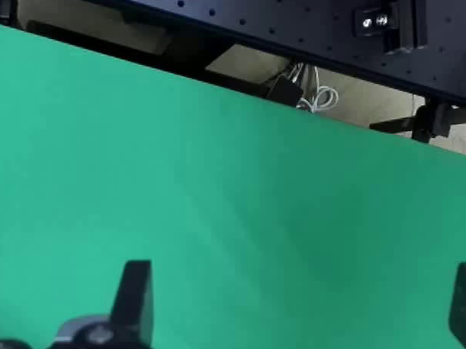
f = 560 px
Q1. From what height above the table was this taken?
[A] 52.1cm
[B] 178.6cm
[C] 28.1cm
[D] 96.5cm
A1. A

